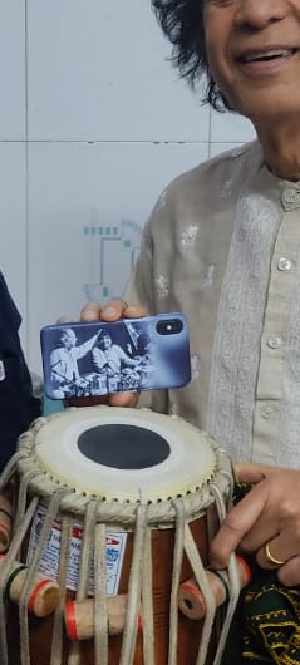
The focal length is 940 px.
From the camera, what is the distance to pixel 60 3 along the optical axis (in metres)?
1.71

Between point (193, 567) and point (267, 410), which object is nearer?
point (193, 567)

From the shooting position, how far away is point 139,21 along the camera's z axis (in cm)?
173

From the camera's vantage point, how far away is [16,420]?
1110 millimetres

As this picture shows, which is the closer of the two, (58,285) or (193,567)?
(193,567)

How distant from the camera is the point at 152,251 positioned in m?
1.21

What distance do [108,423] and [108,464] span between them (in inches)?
3.1

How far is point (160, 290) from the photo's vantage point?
46.3 inches

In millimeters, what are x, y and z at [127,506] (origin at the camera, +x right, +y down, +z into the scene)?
(-19, 142, 763)

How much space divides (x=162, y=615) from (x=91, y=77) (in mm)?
1181

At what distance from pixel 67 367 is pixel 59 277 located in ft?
2.89

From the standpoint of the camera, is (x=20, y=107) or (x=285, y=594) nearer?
(x=285, y=594)

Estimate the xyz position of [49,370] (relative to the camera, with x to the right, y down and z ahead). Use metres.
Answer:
(-0.10, 0.04, 0.96)

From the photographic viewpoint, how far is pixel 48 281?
182 centimetres

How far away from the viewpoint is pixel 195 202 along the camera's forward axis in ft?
3.83

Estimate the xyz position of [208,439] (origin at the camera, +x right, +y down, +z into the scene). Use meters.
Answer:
(0.06, 0.10, 0.89)

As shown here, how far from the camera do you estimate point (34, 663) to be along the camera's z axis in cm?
82

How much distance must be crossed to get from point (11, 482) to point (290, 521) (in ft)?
0.84

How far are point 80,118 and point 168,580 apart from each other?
1.14 meters

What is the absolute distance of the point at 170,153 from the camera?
1.79 meters

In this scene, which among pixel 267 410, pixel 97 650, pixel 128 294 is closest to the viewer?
pixel 97 650

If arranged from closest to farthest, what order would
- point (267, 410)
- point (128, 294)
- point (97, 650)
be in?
1. point (97, 650)
2. point (267, 410)
3. point (128, 294)

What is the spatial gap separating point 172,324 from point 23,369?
0.94 feet
